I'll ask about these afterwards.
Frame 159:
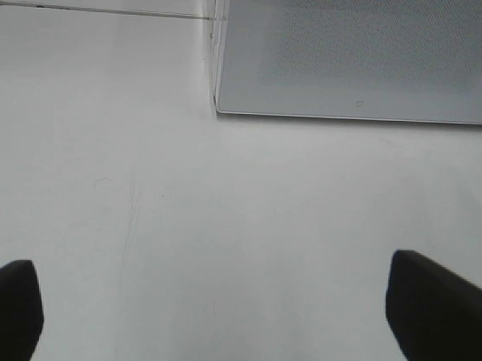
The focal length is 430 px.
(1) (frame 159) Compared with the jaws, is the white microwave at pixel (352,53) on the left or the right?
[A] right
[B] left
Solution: A
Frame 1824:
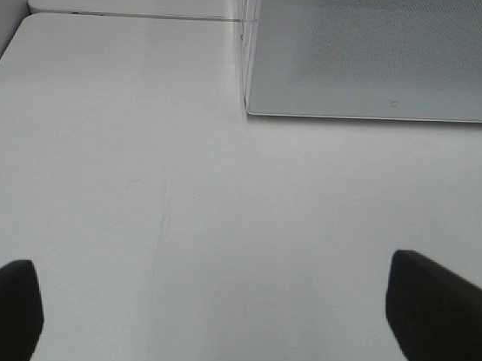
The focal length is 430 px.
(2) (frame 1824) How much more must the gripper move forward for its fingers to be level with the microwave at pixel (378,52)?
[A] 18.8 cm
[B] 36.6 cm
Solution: B
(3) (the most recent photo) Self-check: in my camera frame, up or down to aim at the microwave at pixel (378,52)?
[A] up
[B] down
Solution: A
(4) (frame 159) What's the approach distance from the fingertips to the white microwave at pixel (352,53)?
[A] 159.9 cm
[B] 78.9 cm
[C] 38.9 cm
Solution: C
